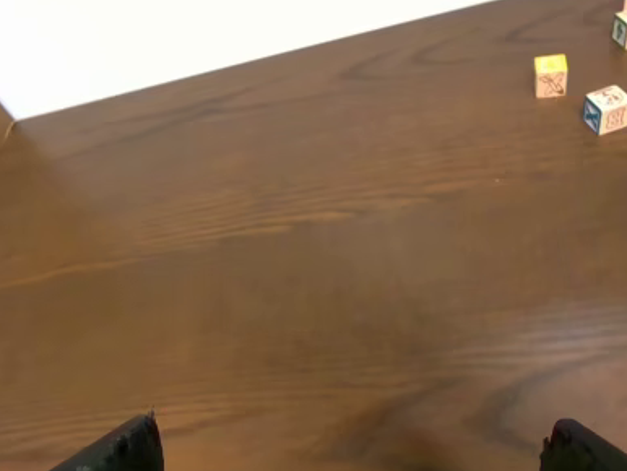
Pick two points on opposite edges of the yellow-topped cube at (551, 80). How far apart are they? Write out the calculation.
Real size ≈ 3.9 cm
Opposite edges: (551, 56), (551, 96)
Size in the image = 96 - 56 = 40 px
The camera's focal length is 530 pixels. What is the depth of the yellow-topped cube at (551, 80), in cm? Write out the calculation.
Distance = focal length · real size / size in the image = 530 · 3.9 / 40 = 51.7 cm
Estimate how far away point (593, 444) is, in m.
0.080
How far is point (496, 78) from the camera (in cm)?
58.1
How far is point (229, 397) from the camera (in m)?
0.405
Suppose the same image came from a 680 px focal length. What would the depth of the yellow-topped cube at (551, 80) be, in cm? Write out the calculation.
Distance = focal length · real size / size in the image = 680 · 3.9 / 40 = 66.3 cm
